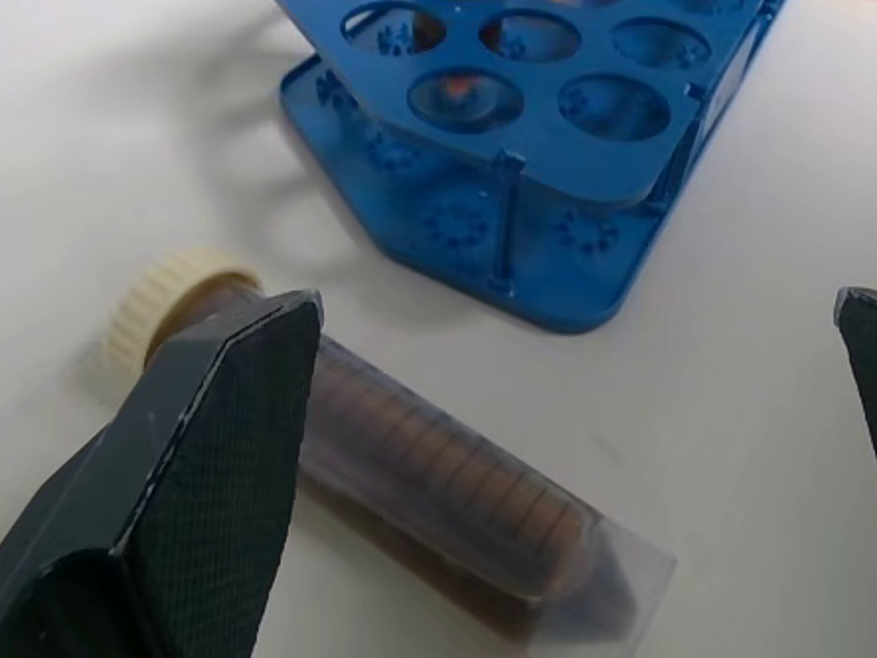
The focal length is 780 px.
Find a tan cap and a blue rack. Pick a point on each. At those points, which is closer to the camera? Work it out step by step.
Tan cap: pixel (160, 291), depth ≈ 16.2 cm
Blue rack: pixel (512, 137), depth ≈ 18.5 cm
Compare the depths: 16.2 < 18.5
Answer: tan cap
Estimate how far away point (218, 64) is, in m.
0.27
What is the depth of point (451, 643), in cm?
14.5
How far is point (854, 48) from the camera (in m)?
0.33
